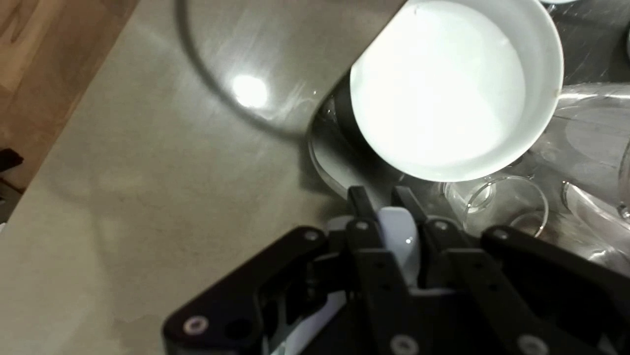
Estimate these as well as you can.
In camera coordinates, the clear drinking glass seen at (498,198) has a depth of 36.2 centimetres.
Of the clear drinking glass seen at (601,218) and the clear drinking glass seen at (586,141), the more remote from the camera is the clear drinking glass seen at (601,218).
